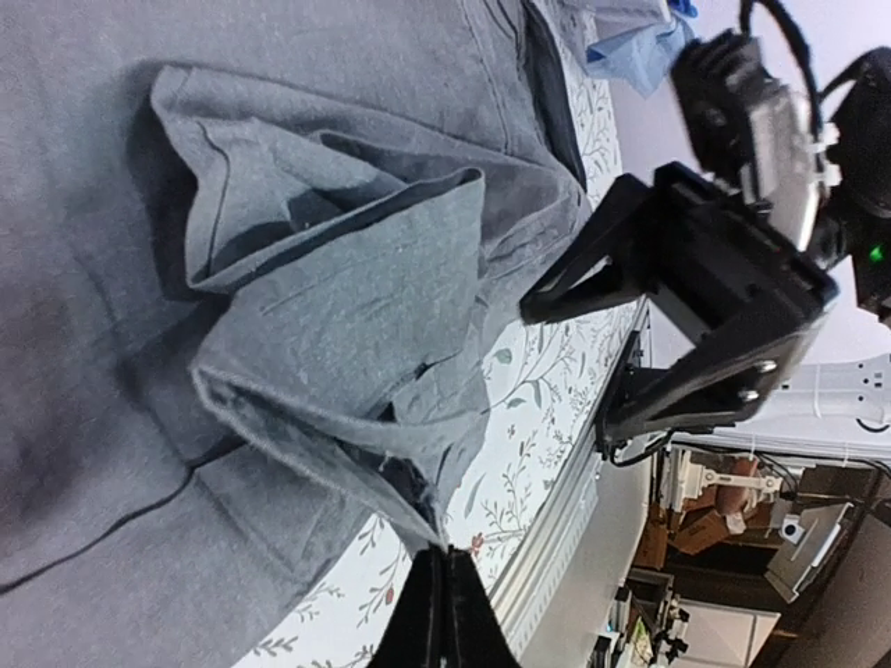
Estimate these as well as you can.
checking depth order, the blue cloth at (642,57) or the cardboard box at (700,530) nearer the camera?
blue cloth
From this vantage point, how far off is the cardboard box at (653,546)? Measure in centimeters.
379.9
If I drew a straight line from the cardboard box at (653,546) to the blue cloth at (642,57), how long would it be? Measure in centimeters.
449.1
